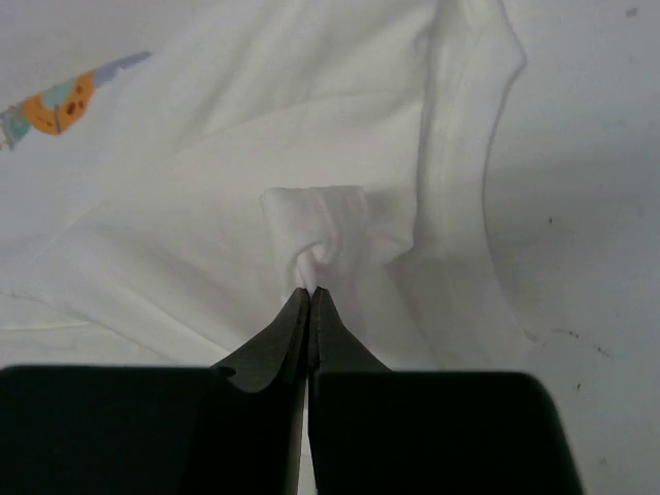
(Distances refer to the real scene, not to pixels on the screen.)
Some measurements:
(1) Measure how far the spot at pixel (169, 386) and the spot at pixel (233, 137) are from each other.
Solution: 0.230 metres
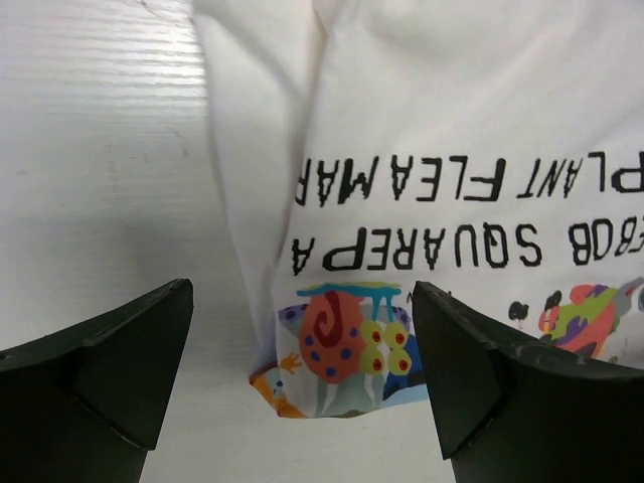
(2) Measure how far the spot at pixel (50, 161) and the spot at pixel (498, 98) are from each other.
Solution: 0.200 metres
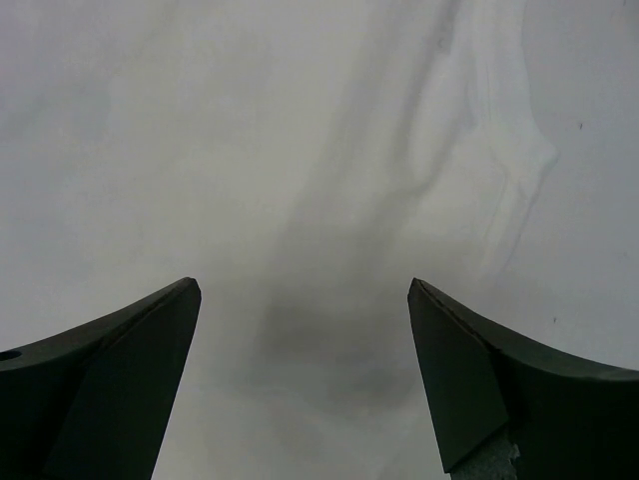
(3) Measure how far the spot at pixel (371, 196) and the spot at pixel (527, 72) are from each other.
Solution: 0.108 metres
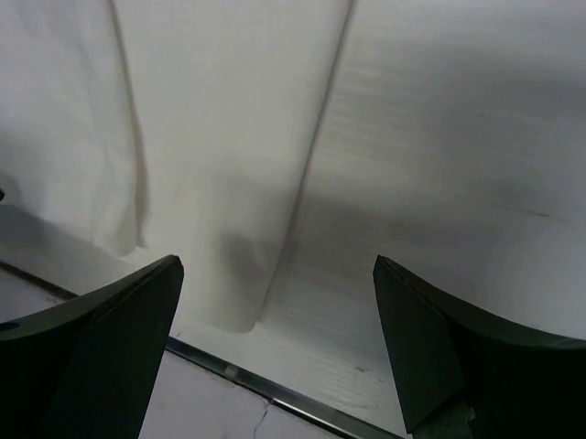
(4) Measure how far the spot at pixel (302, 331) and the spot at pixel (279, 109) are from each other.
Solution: 0.118 metres
